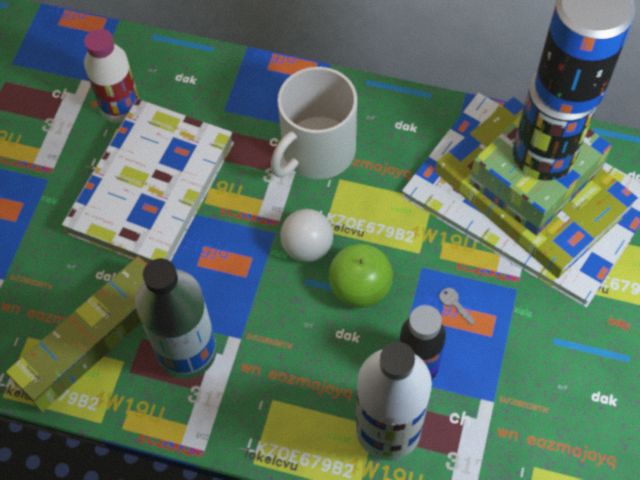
- Roughly how long would you say the mug @ (316, 110) is? (Unit: cm) No need to be exact. Format: JSON
- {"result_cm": 13}
- How far does the book @ (149, 183) extend at its longest? (Unit: cm) No need to be exact. Format: JSON
- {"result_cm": 18}
- How far should the jaws open to grab the mug @ (316, 110)? (Unit: cm) No need to be exact. Format: JSON
- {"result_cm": 8}
